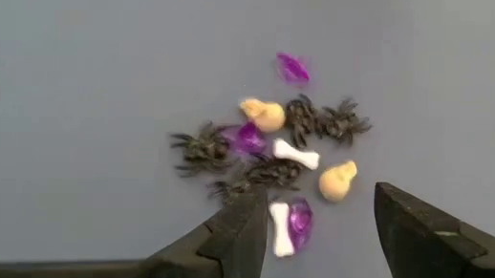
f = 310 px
gripper to the small purple trinket near (x=292, y=70) move?? left right up down fwd back
A) 0.4 in to the left; 1.4 in down; 3.6 in forward
B) 0.4 in to the left; 1.4 in up; 3.6 in forward
B) 0.4 in to the left; 1.4 in up; 3.6 in forward
Where along the depth axis is the Halloween decoration near (x=336, y=178), counting from the camera?
A) 3.5 in
B) 6.2 in
C) 19.8 in
D) 11.1 in
B) 6.2 in
The gripper must shift which way to line up with the Halloween decoration near (x=336, y=178), left or right?
A) right
B) left
A) right
to reach the white bone near (x=284, y=151) do the jaws go right?
A) Yes
B) No
B) No
What is the projected distance from the fingertips to the white bone near (x=284, y=151) along the approach direction?
A) 4.4 in
B) 2.1 in
B) 2.1 in
